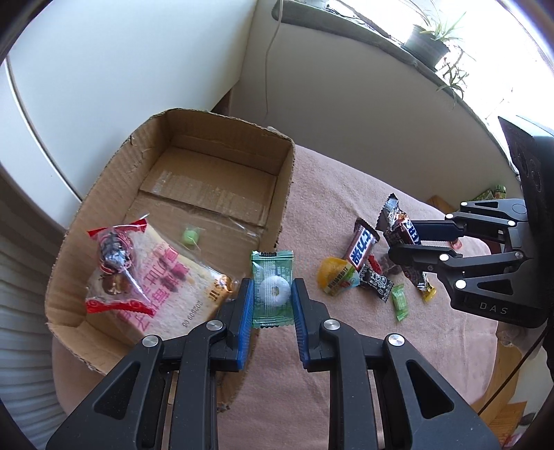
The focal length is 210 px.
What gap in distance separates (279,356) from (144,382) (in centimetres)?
15.7

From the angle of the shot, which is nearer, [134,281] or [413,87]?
[134,281]

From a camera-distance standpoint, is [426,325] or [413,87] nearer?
[426,325]

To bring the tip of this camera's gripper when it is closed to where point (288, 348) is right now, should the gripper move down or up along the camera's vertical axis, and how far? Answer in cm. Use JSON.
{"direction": "down", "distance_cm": 8.0}

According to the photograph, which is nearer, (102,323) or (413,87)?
(102,323)

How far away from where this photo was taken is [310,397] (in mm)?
160

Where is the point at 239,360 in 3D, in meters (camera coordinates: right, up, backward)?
(-0.012, -0.046, -0.064)

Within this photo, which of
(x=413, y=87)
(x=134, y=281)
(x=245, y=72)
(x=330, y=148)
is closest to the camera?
(x=134, y=281)

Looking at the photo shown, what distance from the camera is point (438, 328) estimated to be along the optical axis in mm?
226

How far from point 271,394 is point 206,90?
55.6 cm

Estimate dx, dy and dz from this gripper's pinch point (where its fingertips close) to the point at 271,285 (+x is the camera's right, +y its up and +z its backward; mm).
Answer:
(0, 2, 11)

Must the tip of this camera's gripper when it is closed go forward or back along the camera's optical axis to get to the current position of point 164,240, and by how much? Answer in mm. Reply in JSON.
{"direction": "forward", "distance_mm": 32}

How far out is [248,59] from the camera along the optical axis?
1.644ft

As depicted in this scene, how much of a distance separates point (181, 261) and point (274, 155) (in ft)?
0.502

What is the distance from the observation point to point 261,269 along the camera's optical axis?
0.404ft

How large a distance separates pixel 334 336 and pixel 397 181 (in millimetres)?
913

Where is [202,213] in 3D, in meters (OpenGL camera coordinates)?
(-0.074, 0.016, -0.215)

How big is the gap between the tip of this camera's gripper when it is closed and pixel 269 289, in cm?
1.2

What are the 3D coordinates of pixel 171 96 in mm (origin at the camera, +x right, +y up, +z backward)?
(-170, 222, -274)

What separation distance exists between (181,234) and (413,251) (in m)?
0.208

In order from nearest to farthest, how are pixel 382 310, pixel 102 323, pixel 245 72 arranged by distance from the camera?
pixel 102 323 → pixel 382 310 → pixel 245 72

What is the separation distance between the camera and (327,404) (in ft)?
0.520

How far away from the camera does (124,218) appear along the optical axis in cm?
19.0

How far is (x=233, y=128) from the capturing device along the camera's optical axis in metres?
0.215

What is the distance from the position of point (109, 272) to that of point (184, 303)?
0.191ft

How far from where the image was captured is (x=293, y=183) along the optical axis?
268mm

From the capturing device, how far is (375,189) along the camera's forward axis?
0.992ft
